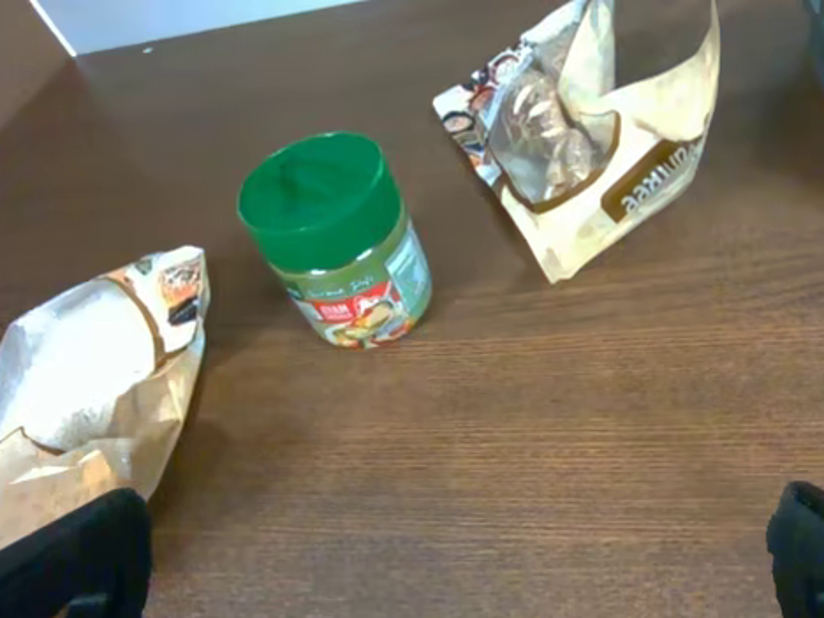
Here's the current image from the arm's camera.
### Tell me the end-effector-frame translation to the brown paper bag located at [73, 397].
The hand-frame displacement from the fingertips to the brown paper bag located at [73, 397] is 19.3 centimeters left, 7.8 centimeters down and 15.1 centimeters forward.

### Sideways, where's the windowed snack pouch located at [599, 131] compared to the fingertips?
It's 5.9 centimeters right.

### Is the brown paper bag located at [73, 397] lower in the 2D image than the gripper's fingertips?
No.

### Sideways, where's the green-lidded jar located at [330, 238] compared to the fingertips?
It's 6.2 centimeters left.

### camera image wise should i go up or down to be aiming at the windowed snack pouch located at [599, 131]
Go up to aim at the windowed snack pouch located at [599, 131].

